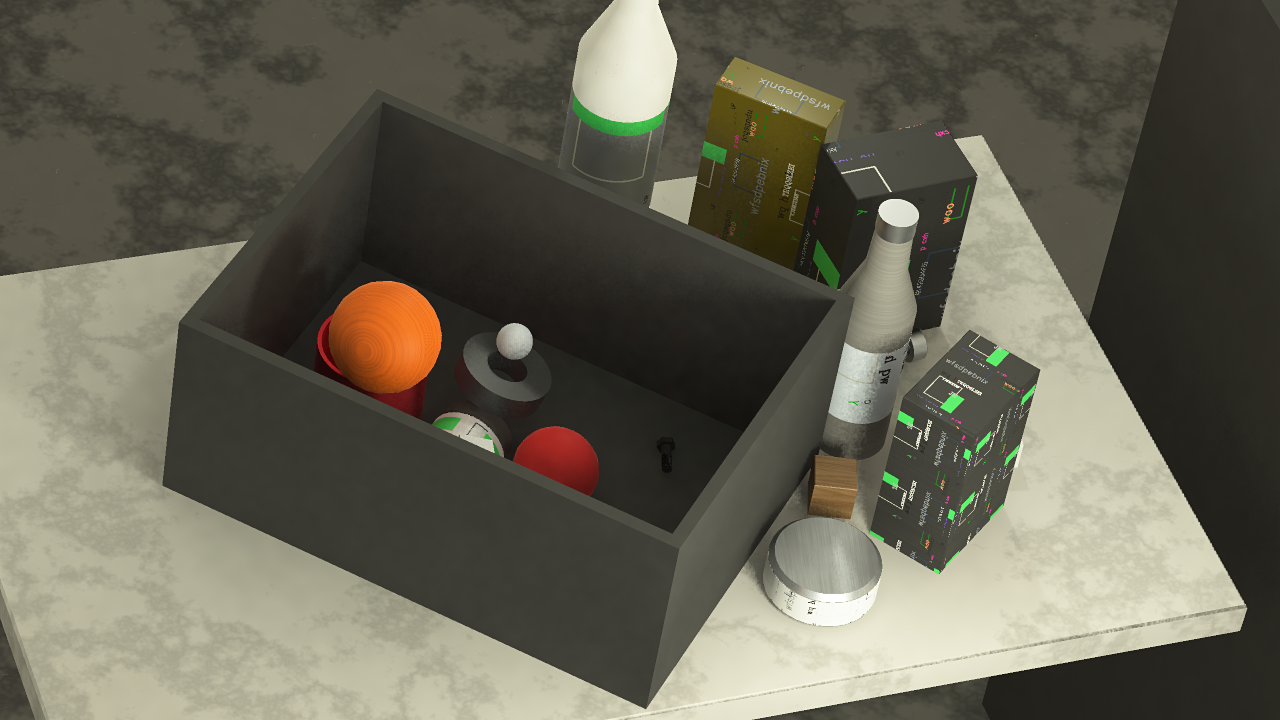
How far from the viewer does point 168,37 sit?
5.231 metres

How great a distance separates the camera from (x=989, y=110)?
5326mm

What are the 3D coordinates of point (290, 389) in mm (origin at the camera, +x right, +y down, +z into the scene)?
(-248, 21, 3613)

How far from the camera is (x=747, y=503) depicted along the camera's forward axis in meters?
3.684

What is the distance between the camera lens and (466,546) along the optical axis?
3631 millimetres

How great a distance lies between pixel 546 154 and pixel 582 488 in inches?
58.23

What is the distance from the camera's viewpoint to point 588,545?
140.65 inches

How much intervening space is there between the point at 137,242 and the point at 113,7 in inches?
13.75

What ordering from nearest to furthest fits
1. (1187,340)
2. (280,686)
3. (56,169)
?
(280,686) < (1187,340) < (56,169)

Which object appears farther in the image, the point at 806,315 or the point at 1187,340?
the point at 1187,340

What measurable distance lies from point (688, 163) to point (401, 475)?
5.340ft

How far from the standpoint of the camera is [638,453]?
3828mm

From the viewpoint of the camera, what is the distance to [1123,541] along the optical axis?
12.586 feet

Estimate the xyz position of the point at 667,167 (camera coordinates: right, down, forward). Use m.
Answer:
(0.028, -0.197, 5.195)

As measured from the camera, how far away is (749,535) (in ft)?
12.263

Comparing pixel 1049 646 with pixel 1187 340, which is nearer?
pixel 1049 646

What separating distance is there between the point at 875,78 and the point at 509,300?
4.962 feet

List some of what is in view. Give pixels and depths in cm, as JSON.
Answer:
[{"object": "ball", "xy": [514, 341], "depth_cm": 376.0}, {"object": "box", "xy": [761, 159], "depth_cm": 390.0}]
